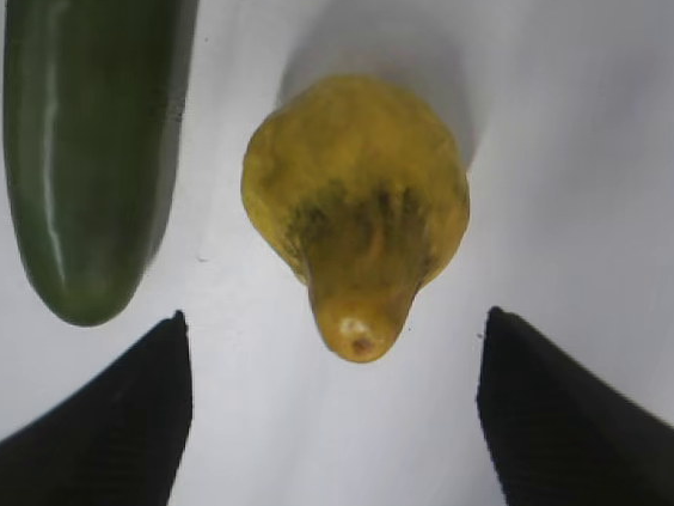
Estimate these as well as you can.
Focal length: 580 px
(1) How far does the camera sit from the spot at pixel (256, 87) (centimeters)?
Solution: 20.5 centimeters
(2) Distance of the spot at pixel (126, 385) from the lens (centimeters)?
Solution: 9.0 centimeters
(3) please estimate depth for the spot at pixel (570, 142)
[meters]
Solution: 0.207 meters
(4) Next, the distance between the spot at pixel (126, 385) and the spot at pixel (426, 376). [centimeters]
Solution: 17.7 centimeters
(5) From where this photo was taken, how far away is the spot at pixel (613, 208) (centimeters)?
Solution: 21.6 centimeters
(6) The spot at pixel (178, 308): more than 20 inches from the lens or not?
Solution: no
